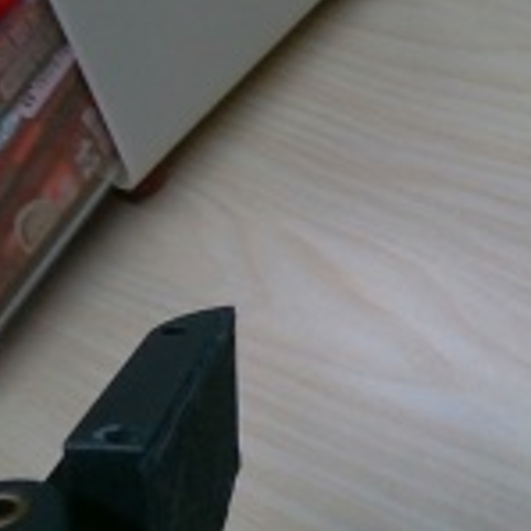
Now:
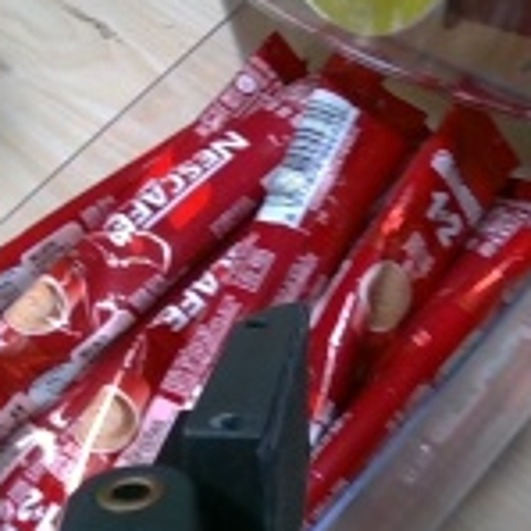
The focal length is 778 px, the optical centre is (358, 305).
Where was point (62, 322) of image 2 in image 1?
out of view
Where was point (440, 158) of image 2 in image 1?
out of view
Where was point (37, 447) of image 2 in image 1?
out of view
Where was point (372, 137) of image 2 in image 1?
out of view
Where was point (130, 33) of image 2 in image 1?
out of view
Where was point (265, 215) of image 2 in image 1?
out of view
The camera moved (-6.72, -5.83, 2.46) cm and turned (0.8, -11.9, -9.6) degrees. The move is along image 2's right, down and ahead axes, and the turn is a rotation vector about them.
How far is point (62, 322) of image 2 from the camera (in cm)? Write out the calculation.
Same point in image 1: out of view, so can't triangulate
Estimated depth ≈ 17.6 cm
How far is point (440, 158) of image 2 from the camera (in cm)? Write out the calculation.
Same point in image 1: out of view, so can't triangulate
Estimated depth ≈ 16.4 cm
